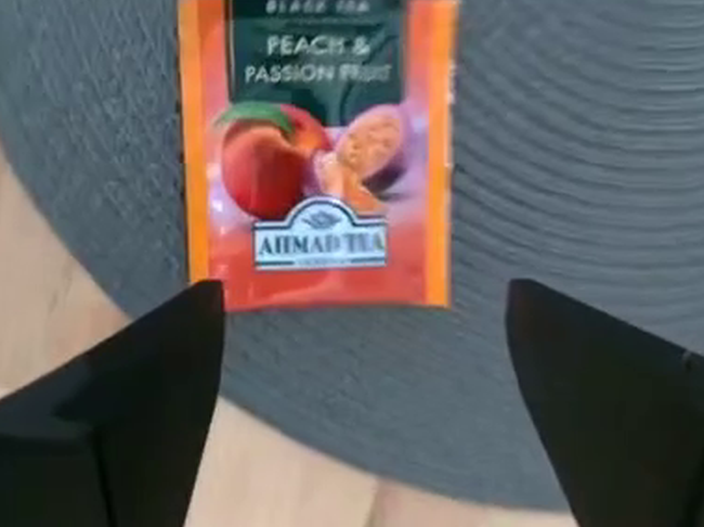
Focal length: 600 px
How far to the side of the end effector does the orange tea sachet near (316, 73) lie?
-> Left by 10 mm
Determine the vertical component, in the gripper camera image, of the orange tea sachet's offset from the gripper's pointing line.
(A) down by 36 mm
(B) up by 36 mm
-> (B) up by 36 mm
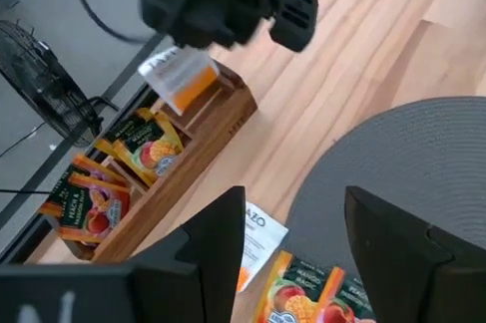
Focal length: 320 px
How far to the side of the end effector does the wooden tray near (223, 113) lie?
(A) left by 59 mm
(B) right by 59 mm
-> (A) left by 59 mm
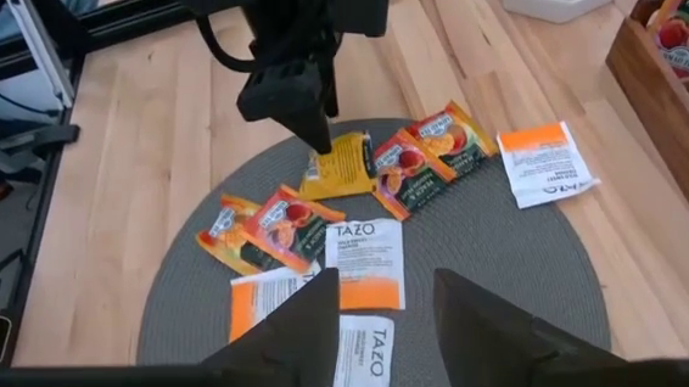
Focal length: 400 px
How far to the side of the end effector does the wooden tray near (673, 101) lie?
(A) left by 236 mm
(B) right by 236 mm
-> (B) right by 236 mm
